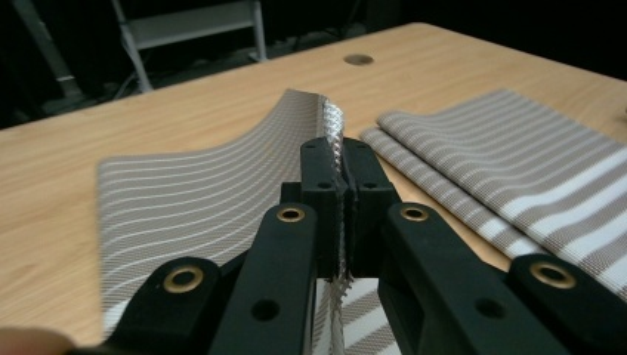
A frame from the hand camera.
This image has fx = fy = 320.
**Depth of the spot at pixel (567, 120) from the viewer?
A) 38 cm
B) 126 cm
C) 228 cm
D) 69 cm**
A)

**What's the range from the camera to the spot at pixel (126, 252)?
A) 9 cm
B) 15 cm
C) 24 cm
D) 5 cm**
C)

**How do the spot at pixel (55, 234) and the spot at pixel (420, 59) compare, which is closer to the camera?
A) the spot at pixel (420, 59)
B) the spot at pixel (55, 234)**
B)

**how far apart the spot at pixel (567, 120) and the spot at pixel (124, 293)
A) 49 cm
B) 68 cm**
A)

**Does the camera see the spot at pixel (124, 293) at a greater distance than the spot at pixel (361, 235)?
A) No
B) Yes**
B)

**how far apart the spot at pixel (126, 252) and the spot at pixel (55, 234)
A) 7 cm
B) 5 cm**
A)

